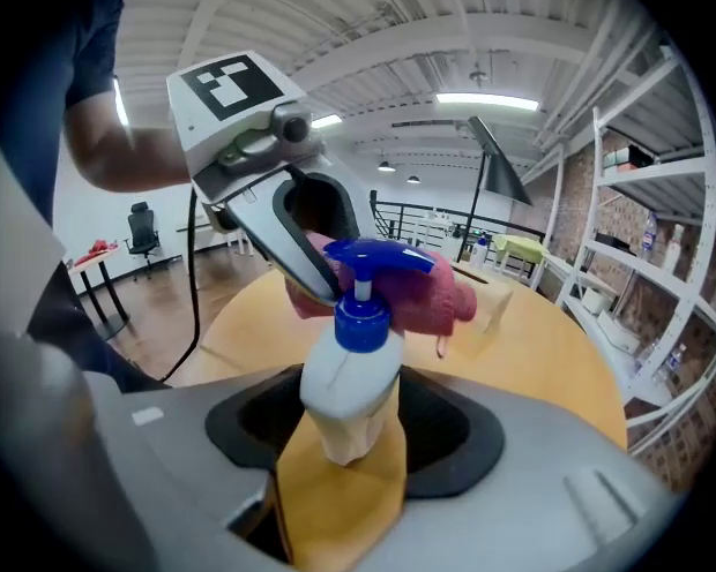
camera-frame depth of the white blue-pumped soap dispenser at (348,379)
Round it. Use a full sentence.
The white blue-pumped soap dispenser at (348,379) is at a depth of 7 cm.
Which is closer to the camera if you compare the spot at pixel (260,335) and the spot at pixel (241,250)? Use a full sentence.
For the spot at pixel (260,335) versus the spot at pixel (241,250), closer to the camera is the spot at pixel (260,335).
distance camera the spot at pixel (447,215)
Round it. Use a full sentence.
From the lens, the spot at pixel (447,215) is about 245 cm away.
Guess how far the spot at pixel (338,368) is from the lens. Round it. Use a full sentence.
The spot at pixel (338,368) sits 8 cm from the camera.
